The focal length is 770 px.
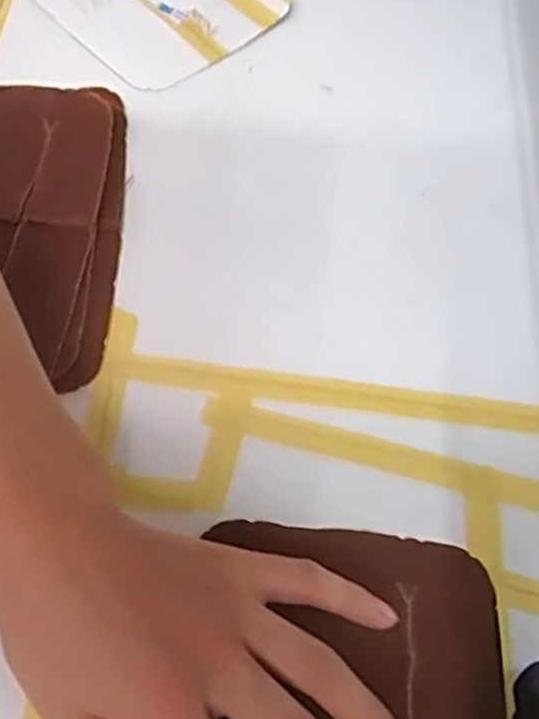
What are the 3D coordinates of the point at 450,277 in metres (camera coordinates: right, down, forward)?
(0.101, -0.046, 0.446)

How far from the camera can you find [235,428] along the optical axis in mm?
365

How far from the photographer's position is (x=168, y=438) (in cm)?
36.2

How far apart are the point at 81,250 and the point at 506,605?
0.869ft

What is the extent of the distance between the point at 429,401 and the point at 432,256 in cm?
10.6

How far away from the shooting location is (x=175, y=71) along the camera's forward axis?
475mm

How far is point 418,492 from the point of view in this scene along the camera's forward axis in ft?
1.161

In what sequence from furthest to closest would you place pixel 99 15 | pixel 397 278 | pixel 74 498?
1. pixel 99 15
2. pixel 397 278
3. pixel 74 498

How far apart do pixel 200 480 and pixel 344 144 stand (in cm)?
22.6

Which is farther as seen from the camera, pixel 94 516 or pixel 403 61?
pixel 403 61

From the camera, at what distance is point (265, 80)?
18.95 inches

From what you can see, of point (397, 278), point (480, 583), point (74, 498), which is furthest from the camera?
point (397, 278)

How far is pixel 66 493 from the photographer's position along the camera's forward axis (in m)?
0.285

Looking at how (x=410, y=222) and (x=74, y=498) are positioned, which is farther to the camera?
(x=410, y=222)

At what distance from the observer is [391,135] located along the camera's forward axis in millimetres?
469

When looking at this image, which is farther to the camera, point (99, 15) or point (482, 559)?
point (99, 15)

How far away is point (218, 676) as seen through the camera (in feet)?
0.870

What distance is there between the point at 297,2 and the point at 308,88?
8.3cm

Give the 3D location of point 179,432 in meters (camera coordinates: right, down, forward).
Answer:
(-0.043, 0.035, 0.363)

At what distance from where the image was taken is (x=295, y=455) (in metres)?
0.360

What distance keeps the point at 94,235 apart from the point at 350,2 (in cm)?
25.3

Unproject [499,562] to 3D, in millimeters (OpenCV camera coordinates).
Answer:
(100, 89, 344)
